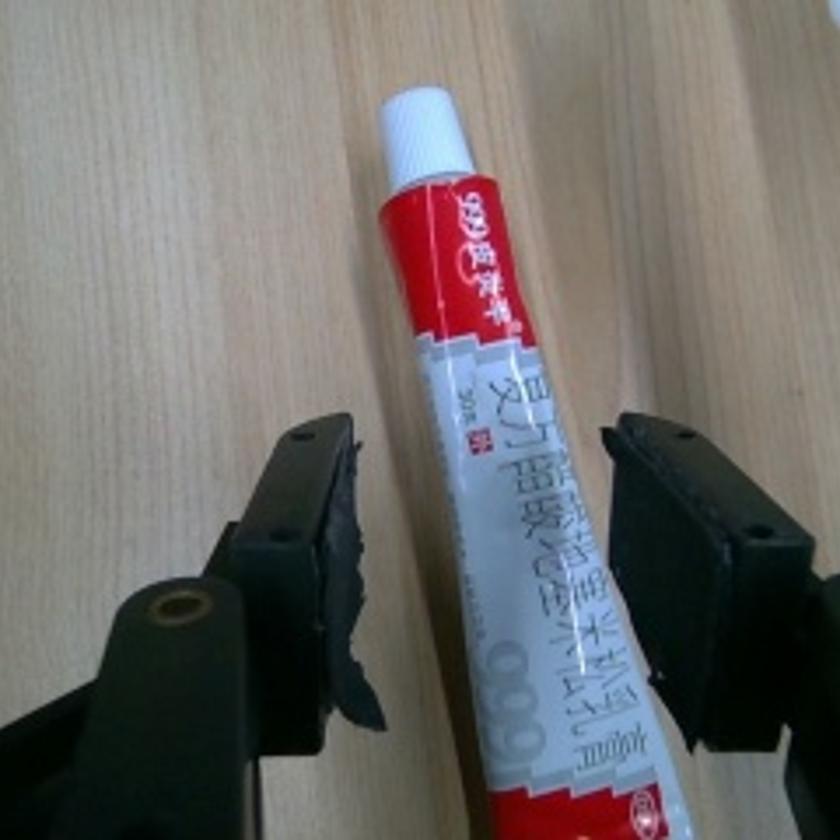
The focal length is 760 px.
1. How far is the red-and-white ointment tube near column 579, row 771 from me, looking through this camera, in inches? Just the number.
4.8
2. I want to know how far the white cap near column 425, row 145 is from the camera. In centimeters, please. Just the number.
12.5
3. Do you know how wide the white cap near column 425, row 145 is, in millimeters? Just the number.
13
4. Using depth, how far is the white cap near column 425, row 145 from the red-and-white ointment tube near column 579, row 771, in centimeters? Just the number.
10.4
